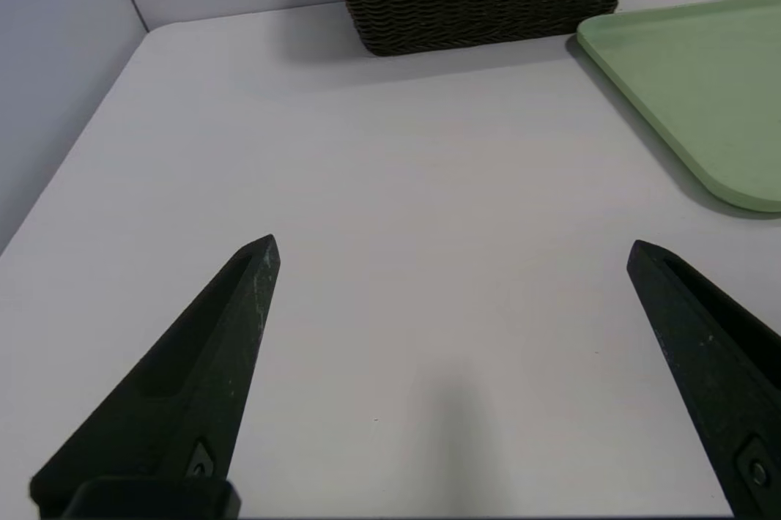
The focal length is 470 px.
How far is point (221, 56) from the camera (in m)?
0.47
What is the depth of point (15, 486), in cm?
19.2
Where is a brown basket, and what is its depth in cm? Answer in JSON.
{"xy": [404, 26], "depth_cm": 41.2}
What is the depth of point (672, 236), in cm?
25.8
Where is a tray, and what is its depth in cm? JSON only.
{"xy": [749, 75], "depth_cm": 36.3}
